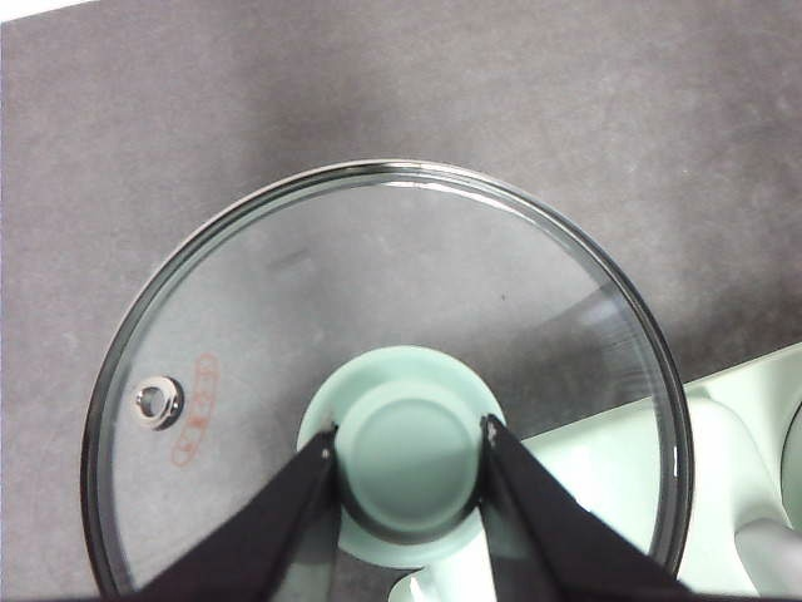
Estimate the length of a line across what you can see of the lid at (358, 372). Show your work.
True size ≈ 15.3 cm
Endpoints: (96, 383), (670, 359)
Apparent size = √((670 − 96)² + (383 − 359)²) = 575 px
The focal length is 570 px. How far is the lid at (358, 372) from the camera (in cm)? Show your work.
Depth = focal length × true size / apparent size = 570 × 15.3 / 575 = 15.2 cm
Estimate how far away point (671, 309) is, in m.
0.372
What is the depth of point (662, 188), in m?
0.390
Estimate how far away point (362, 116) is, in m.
0.392
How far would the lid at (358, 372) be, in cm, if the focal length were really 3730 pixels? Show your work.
Depth = focal length × true size / apparent size = 3730 × 15.3 / 575 = 99.3 cm
